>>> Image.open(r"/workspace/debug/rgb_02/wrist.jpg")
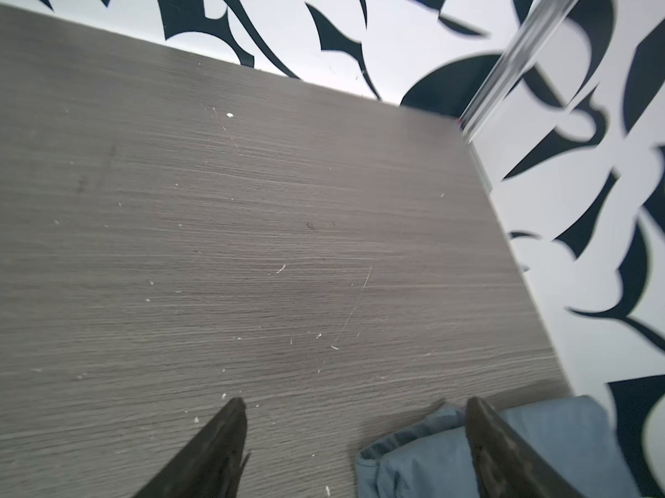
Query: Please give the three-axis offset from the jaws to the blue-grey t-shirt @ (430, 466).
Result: 55 mm to the right, 138 mm down and 55 mm forward
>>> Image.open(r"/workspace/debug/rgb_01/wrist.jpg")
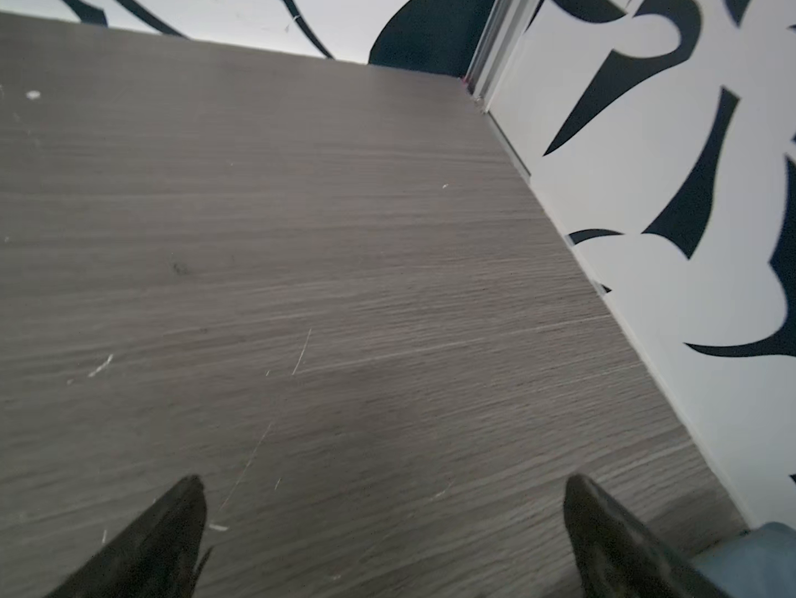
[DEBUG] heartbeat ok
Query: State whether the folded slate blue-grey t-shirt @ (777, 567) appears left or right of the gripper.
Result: Right
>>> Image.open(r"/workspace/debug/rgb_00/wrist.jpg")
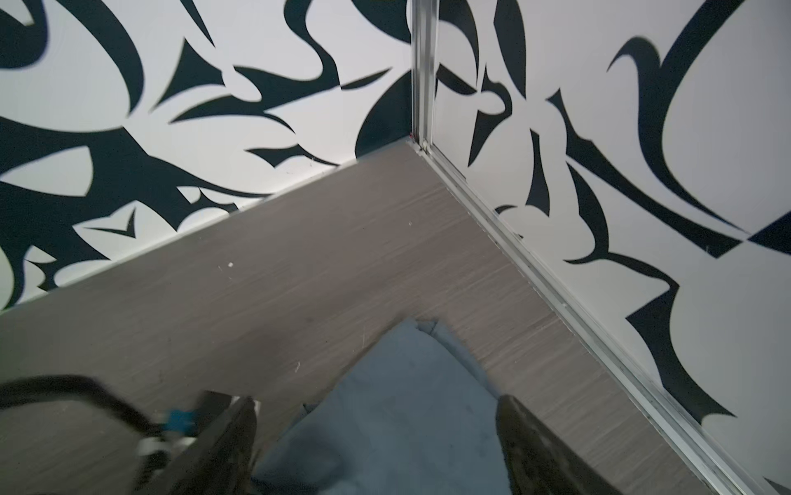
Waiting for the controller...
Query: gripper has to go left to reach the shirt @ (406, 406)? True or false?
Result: False
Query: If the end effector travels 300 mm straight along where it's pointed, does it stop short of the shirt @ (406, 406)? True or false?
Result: False
